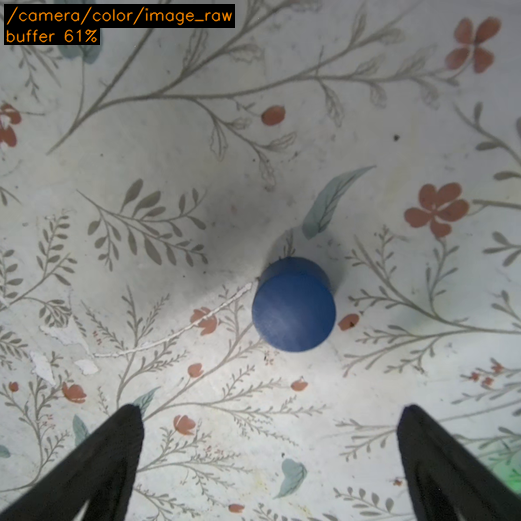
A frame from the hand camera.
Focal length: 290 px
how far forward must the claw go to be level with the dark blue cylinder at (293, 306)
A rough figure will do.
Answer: 2 centimetres
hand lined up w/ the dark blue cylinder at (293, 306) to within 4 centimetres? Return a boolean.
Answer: true
